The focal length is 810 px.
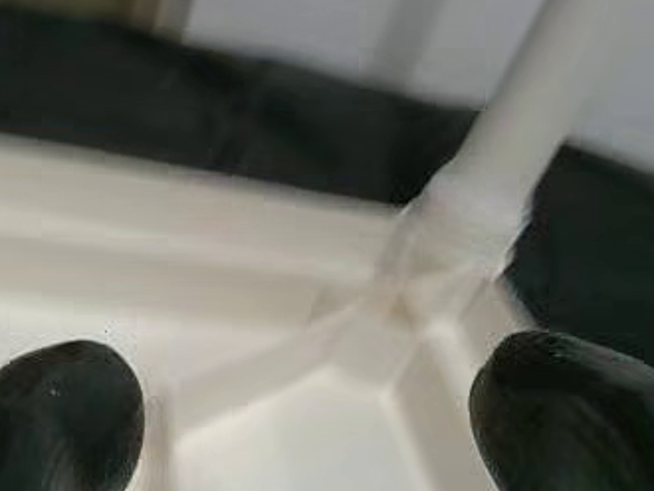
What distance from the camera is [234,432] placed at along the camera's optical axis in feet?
0.91

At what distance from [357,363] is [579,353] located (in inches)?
8.81

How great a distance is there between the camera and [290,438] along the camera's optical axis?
28.3cm

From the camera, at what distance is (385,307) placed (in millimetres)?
329

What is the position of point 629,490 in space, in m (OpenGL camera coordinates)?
(0.026, -0.021, -0.071)

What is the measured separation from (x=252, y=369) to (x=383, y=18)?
0.916ft

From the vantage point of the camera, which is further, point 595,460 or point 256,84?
point 256,84

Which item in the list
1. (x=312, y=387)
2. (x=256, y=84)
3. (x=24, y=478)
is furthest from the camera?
(x=256, y=84)

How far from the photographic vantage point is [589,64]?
312mm

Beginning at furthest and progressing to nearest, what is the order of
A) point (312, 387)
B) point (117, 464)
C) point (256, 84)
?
point (256, 84)
point (312, 387)
point (117, 464)

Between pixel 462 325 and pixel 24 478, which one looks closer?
pixel 24 478

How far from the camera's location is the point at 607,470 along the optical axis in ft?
0.24

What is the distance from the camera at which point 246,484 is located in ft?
0.86

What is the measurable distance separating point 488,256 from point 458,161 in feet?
0.13

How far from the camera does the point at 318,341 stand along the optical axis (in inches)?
12.19

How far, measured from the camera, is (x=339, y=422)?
295mm

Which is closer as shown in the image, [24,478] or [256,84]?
[24,478]

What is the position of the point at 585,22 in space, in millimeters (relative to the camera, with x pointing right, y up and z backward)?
(90, 78, -307)

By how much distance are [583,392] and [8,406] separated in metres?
0.06

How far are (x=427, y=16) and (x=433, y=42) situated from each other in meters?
0.02

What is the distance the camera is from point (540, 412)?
0.288 ft

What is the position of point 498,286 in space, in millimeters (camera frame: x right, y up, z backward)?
(68, -17, -332)

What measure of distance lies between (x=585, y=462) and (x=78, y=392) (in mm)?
51
